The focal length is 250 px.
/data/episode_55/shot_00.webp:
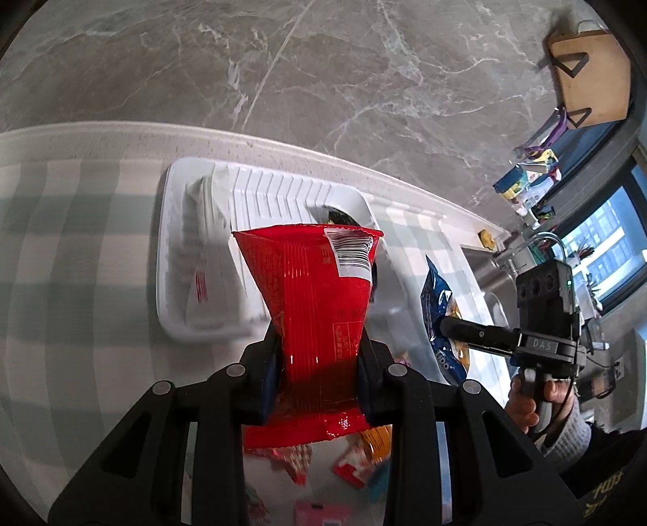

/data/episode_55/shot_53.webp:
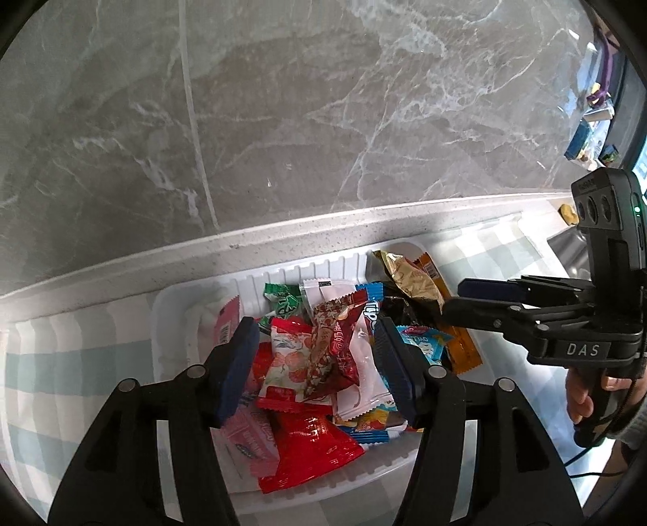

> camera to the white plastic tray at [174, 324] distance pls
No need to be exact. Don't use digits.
nineteen centimetres
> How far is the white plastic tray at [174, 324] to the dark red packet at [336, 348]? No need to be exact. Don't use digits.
fifteen centimetres
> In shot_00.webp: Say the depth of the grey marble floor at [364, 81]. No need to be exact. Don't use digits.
twenty-three centimetres
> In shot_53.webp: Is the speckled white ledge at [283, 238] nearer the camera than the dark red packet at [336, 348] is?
no
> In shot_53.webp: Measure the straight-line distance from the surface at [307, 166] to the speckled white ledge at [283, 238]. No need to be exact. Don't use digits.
seven centimetres
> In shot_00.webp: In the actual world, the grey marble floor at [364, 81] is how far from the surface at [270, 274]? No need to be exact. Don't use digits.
twenty-six centimetres
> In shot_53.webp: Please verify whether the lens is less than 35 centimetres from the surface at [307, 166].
yes
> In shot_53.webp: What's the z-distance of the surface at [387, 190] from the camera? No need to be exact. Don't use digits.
twenty-three centimetres
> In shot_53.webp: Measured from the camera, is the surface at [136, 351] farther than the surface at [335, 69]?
yes
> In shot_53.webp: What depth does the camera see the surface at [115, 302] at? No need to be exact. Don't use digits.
nineteen centimetres
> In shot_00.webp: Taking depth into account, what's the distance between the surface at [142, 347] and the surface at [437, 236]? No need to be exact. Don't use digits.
fifty-seven centimetres
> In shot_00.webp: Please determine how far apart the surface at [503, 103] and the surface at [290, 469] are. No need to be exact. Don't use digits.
fifty-seven centimetres
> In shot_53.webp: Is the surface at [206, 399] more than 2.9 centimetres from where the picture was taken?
yes
